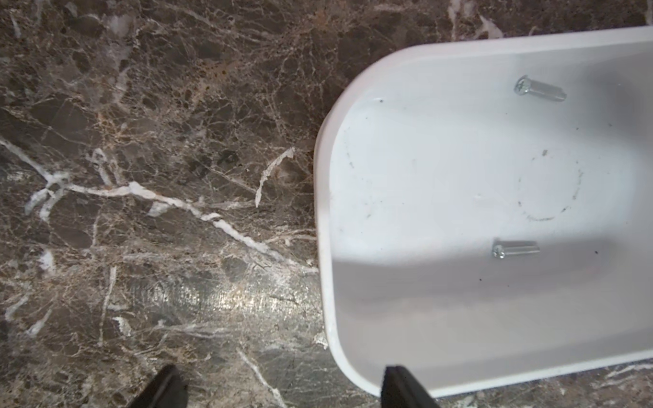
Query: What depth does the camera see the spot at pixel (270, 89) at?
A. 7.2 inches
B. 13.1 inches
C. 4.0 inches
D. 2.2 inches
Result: A.
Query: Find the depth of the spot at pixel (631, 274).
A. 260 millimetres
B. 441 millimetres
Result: A.
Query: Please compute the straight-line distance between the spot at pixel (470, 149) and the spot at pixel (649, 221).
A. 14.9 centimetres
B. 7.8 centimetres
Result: A.
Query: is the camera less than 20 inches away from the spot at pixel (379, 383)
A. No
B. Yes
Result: B.
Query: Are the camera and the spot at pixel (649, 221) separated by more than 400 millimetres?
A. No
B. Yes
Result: A.
